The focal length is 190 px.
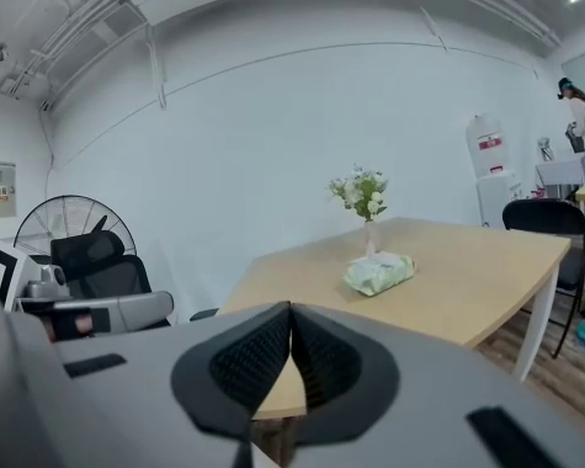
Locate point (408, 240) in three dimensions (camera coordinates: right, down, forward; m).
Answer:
(0.463, 0.035, 0.674)

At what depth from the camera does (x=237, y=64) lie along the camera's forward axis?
98.2cm

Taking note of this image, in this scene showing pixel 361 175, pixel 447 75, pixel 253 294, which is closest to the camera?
pixel 361 175

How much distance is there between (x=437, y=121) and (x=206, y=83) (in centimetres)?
171.9

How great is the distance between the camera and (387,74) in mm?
965

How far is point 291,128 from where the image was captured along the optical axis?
3.449 feet

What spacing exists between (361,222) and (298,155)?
1.895ft

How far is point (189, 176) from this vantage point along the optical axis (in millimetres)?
1109

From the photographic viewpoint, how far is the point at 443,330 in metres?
0.234

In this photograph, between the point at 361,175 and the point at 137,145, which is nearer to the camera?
the point at 361,175

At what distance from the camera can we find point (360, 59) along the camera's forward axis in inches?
37.58

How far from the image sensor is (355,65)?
38.00 inches

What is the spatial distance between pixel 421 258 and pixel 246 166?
1.030 metres

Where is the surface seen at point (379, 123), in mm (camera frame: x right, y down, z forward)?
(581, -721, 1030)

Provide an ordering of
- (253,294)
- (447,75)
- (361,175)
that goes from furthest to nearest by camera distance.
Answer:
(447,75) > (253,294) > (361,175)

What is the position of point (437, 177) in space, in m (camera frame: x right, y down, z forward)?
(1.033, -0.378, 1.074)

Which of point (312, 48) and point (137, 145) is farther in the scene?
point (137, 145)

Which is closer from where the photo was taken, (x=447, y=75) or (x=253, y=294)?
(x=253, y=294)

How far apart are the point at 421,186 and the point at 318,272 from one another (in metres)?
1.009

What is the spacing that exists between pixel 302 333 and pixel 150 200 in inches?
58.56

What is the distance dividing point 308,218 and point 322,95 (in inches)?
32.35

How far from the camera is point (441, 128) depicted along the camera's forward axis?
1.013m

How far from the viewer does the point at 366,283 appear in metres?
0.404
